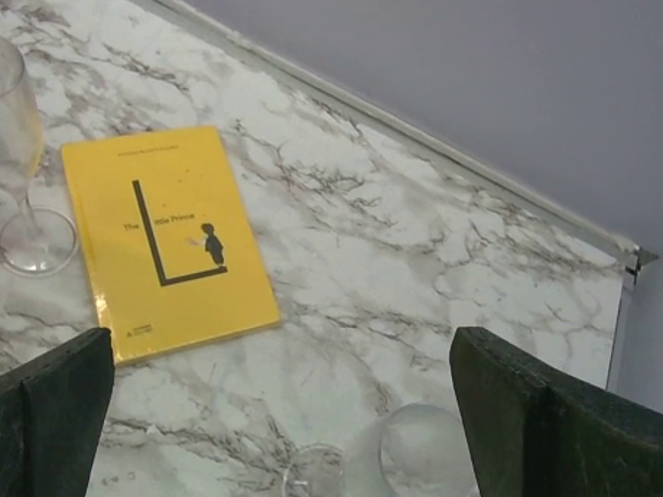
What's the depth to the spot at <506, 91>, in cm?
Close to 59.9cm.

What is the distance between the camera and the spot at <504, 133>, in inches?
It's about 25.2in away.

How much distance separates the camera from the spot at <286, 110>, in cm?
That's 62.8cm.

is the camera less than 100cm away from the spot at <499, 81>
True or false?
True.

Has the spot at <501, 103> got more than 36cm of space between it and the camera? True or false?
True.

